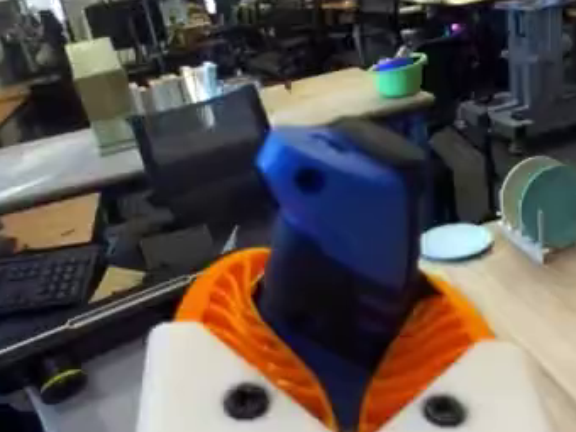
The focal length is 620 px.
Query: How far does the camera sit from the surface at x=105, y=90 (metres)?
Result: 2.50
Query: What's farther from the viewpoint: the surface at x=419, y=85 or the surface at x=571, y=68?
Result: surface at x=571, y=68
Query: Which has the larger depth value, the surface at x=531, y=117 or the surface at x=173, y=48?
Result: surface at x=173, y=48
